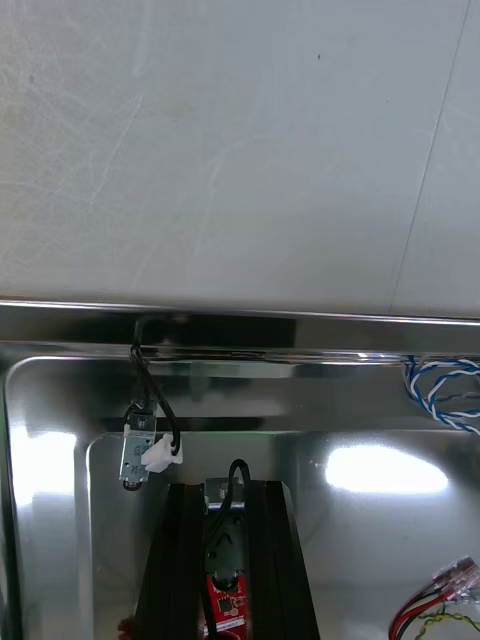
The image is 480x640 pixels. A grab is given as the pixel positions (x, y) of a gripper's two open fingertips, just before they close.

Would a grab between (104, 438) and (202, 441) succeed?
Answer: Yes

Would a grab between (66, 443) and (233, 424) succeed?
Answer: Yes

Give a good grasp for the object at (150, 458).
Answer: [[93, 437], [213, 442]]

